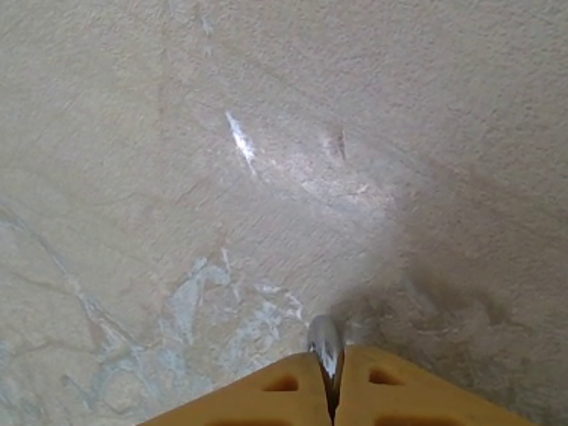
Please give distance of the worktop near <458, 33> from the spot at pixel <65, 153>. [cm] Just the number.
8.5
Find the distance between the spot at pixel <514, 345> and the camera. [cm] Just the number.
8.8
What's the depth to the worktop near <458, 33> in cm? Just the number.
7.8
I want the one farther from the camera, the spot at pixel <65, 153> or the spot at pixel <416, 358>.
spot at pixel <65, 153>
what is distance of the spot at pixel <246, 209> to the camera
[cm] Just the number.
10.6
If you measured straight from the spot at pixel <416, 358> to the spot at pixel <210, 61> with a ruler, what would you get in cm? Just the number.
6.1
Check whether the distance from the camera to the spot at pixel <210, 61> exceeds 20 cm.
No
